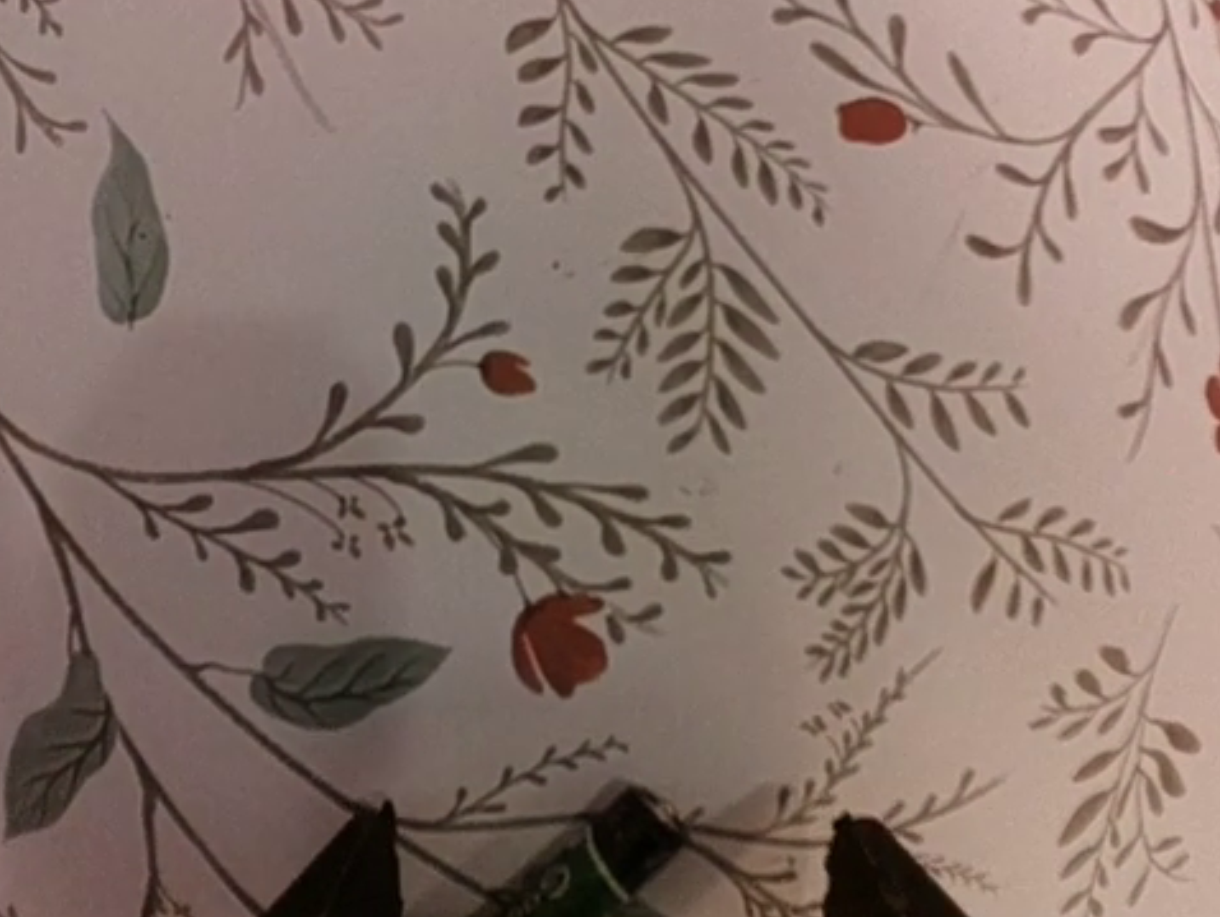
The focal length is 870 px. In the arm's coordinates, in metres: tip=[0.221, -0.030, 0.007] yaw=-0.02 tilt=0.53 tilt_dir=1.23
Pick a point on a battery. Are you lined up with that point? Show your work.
Battery: at (575, 887)
Where the gripper would land: (611, 853)
Error right in the picture ≈ -0.005 m
Error up in the picture ≈ -0.004 m
Picture right, in the arm's axes = (cos(yaw), sin(yaw)) = (cos(-0.02), sin(-0.02)) = (1.000, -0.020)
Picture up, in the arm's axes = (-sin(yaw), cos(yaw)) = (0.020, 1.000)
Move = error right × picture right + error up × picture up = -0.005 × (1.000, -0.020) + (-0.004) × (0.020, 1.000) = (-0.005, -0.004) m
New position = tip + move = (0.221, -0.030) + (-0.005, -0.004) = (0.216, -0.034) m
Distance to move = √((-0.005)² + (-0.004)²) = 0.006 m
Lined up (within 0.02 m)? 0.006 < 0.02, so yes
